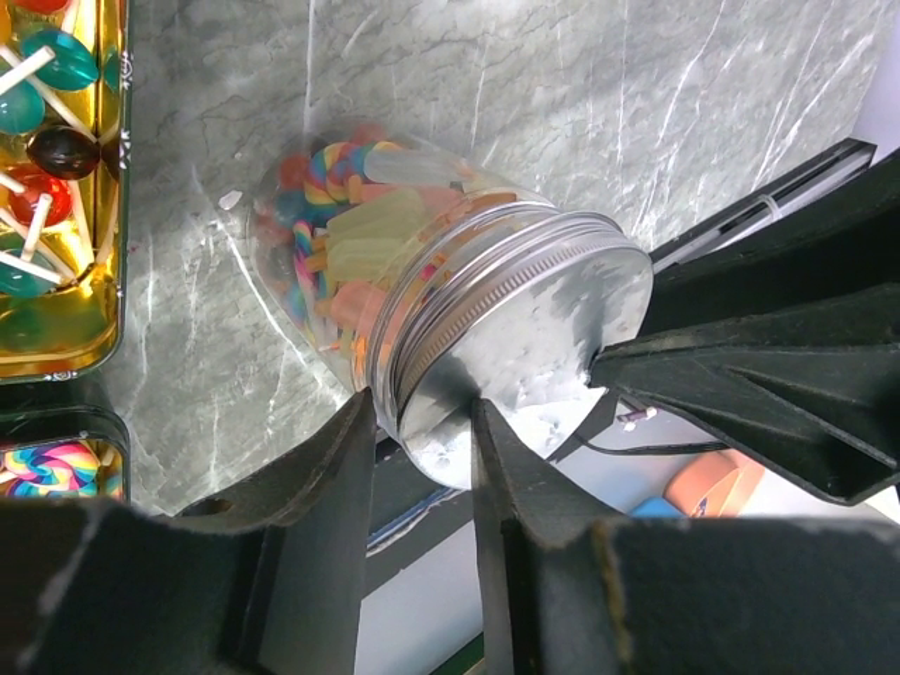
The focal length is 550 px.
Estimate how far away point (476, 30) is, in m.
0.214
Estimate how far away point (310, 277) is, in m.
0.167
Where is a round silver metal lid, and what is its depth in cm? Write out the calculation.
Pixel: (516, 343)
Opposite edges: (422, 469), (627, 241)
Size in pixels = √((627 − 422)² + (469 − 241)²) = 307 px
True size ≈ 8.0 cm
Distance = focal length × true size / size in pixels = 550 × 8.0 / 307 = 14.3 cm
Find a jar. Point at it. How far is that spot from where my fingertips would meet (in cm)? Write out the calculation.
Where the fingertips would meet: pixel (426, 406), depth ≈ 14.9 cm
Jar: pixel (442, 287), depth ≈ 13.2 cm
Ahead = object depth − fingertip depth = 13.2 − 14.9 = -1.7 cm
Right of the fingertips ≈ 0.4 cm
Down from the fingertips ≈ -3.0 cm
Total distance = √(ahead² + right² + down²) = √((-1.7)² + 0.4² + (-3.0)²) = 3.5 cm
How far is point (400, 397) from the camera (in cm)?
13.4
